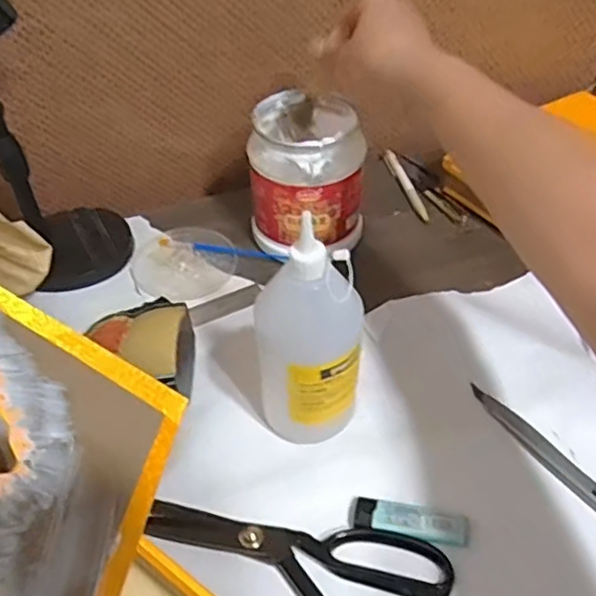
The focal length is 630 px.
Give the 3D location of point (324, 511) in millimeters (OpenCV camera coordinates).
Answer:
(20, 156, 457)

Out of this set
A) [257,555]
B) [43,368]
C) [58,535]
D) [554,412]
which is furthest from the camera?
[554,412]

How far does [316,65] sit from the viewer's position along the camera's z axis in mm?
550

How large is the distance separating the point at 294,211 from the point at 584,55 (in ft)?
1.490

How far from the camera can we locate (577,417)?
48.7 cm

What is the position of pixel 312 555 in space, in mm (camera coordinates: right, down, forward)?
(10, 174, 425)

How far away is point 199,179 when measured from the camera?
75.8 cm

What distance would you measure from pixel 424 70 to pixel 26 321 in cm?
29.7

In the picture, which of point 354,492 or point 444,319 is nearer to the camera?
point 354,492

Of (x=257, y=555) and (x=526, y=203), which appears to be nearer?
(x=526, y=203)

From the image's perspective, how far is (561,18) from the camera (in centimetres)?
74.1

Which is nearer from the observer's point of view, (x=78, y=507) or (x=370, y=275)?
(x=78, y=507)

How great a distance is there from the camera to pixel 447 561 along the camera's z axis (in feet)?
1.374

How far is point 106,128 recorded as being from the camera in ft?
2.269

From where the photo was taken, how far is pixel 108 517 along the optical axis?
248mm

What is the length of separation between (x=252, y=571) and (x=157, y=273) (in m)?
0.319

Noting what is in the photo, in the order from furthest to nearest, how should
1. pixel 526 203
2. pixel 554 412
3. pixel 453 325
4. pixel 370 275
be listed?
pixel 370 275 > pixel 453 325 > pixel 554 412 > pixel 526 203

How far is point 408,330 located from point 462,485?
0.478 ft

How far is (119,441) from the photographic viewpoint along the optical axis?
0.273 metres

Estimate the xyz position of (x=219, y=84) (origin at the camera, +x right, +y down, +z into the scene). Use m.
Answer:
(-0.086, -0.235, 0.690)

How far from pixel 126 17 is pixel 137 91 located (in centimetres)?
7.5

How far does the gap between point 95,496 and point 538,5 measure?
28.89 inches

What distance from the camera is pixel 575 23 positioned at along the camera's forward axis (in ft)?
2.450
